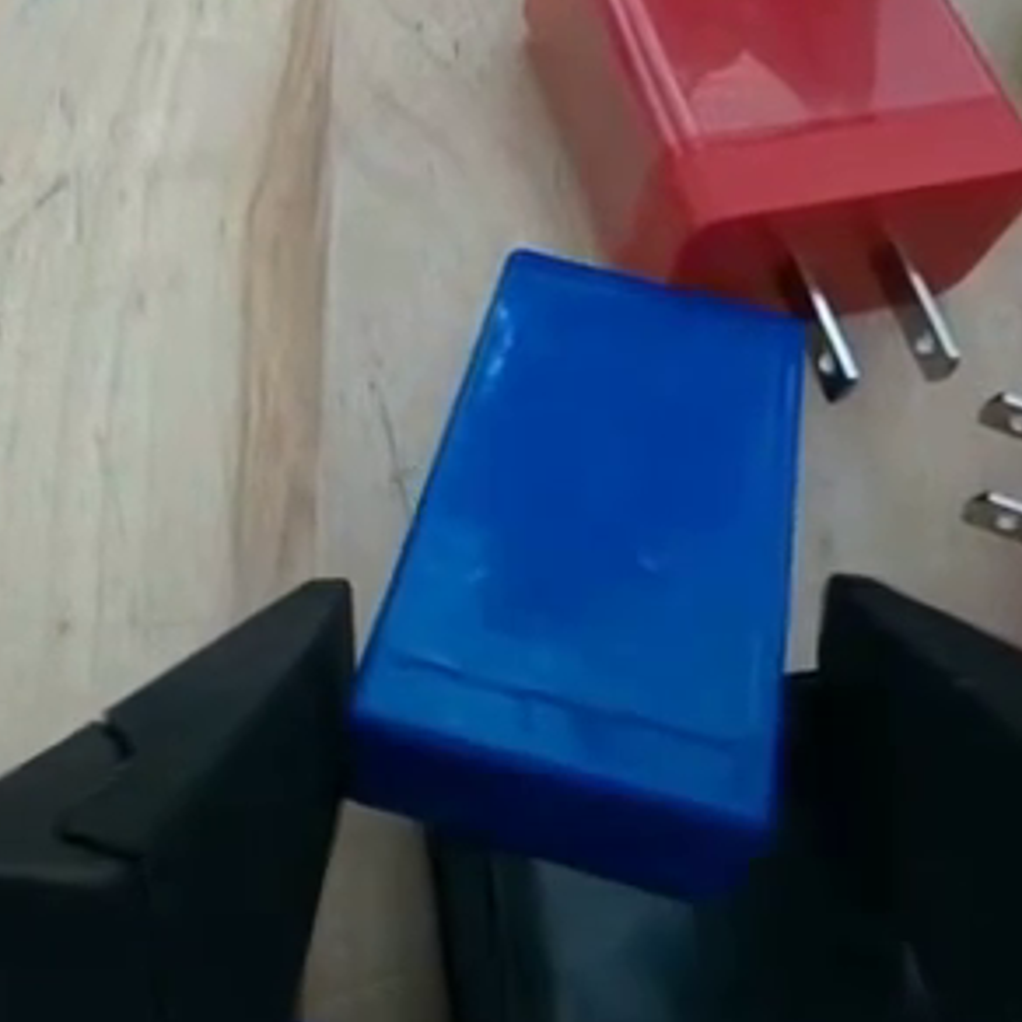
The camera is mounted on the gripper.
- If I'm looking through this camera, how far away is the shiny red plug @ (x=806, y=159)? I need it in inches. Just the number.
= 4.8
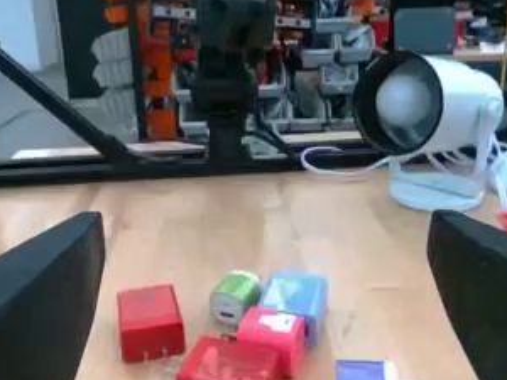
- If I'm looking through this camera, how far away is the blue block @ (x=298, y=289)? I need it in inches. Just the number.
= 16.1
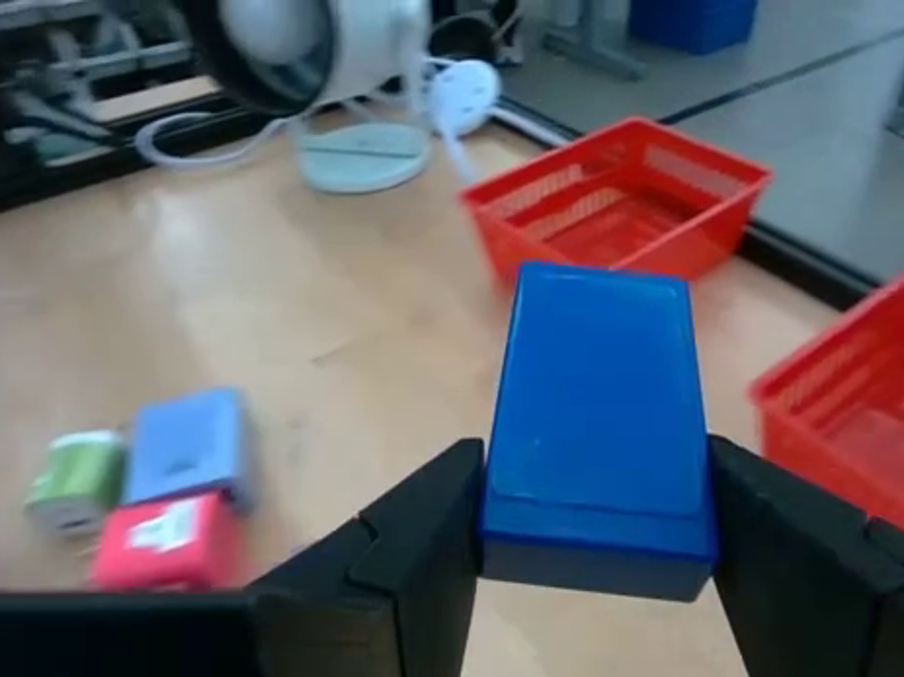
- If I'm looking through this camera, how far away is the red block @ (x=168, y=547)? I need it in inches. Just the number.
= 8.8
